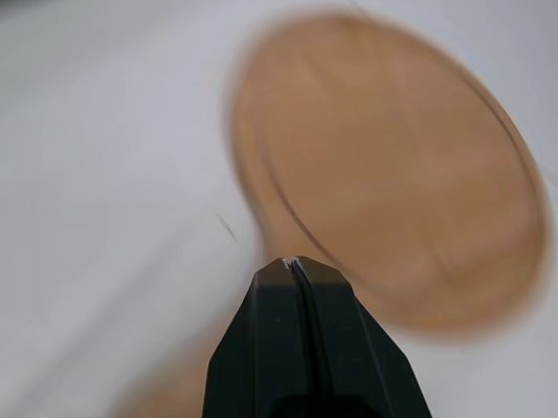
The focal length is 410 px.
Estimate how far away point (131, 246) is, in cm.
18.5
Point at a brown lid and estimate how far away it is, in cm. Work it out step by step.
Position in the image: (421, 157)
Edges: (239, 92), (544, 254)
Span in the image = √((544 − 239)² + (254 − 92)²) = 345 px
Physical span ≈ 18.4 cm
Depth = focal length × physical span ÷ span in the image = 410 × 18.4 ÷ 345 = 21.9 cm
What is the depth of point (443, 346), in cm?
19.5
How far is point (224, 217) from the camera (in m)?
0.195
